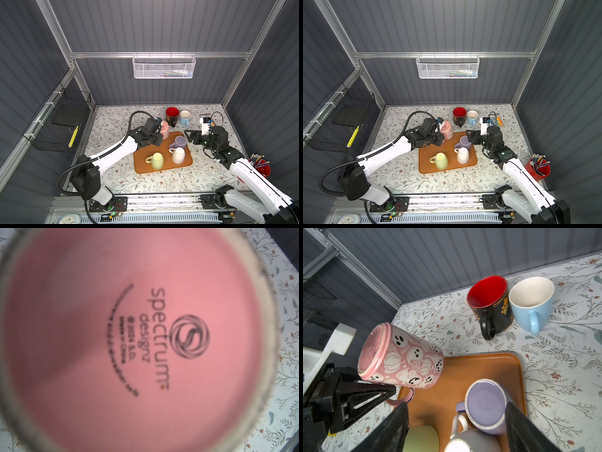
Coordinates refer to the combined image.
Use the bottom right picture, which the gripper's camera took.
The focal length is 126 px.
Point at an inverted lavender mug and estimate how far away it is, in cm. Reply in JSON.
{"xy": [486, 402], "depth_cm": 21.3}
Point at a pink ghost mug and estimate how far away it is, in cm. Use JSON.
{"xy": [401, 357], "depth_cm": 17.8}
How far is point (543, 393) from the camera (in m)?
0.252
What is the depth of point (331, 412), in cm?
16.5
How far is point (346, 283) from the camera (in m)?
0.647
